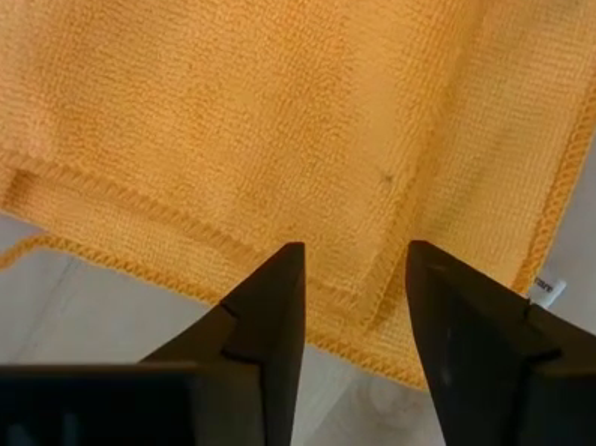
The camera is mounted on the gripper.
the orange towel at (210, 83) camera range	14 centimeters
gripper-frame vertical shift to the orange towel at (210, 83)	up 3 centimeters
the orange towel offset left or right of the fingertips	left 4 centimeters
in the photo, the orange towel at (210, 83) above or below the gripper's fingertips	above
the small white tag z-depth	14 centimeters
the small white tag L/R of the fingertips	right
